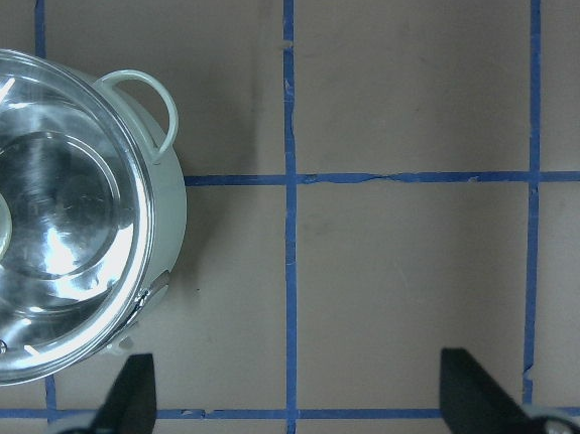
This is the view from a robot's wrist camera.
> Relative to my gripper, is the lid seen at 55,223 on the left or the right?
Left.
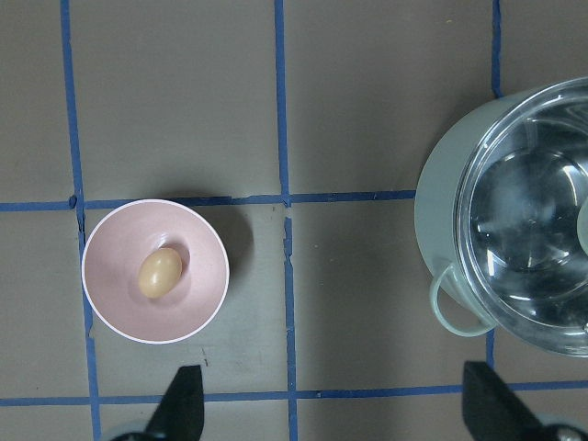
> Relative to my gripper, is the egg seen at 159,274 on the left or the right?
Left.
